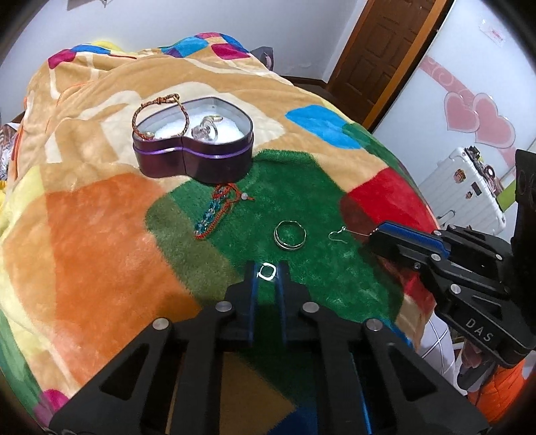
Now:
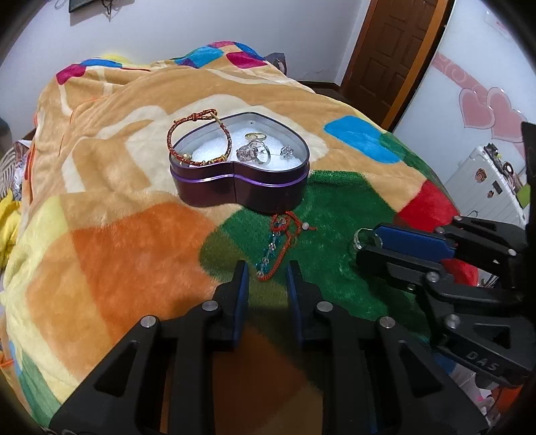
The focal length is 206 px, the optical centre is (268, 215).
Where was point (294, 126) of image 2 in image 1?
[255, 111]
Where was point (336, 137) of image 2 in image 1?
[296, 123]
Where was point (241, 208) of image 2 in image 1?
[190, 179]
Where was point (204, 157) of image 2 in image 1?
[164, 135]
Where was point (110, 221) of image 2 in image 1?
[78, 186]
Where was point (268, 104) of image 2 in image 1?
[235, 92]
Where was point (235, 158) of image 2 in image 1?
[188, 135]
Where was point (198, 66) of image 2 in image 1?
[182, 55]
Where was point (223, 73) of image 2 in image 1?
[200, 62]
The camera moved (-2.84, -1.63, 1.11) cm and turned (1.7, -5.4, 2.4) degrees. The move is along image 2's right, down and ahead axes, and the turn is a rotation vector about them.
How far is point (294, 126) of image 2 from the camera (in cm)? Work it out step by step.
In image 1: (255, 111)
Lens distortion: too large to triangulate
Estimated depth ~ 21.9 cm
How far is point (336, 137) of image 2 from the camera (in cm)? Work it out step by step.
In image 1: (296, 123)
Lens distortion: too large to triangulate
Estimated depth ~ 21.7 cm
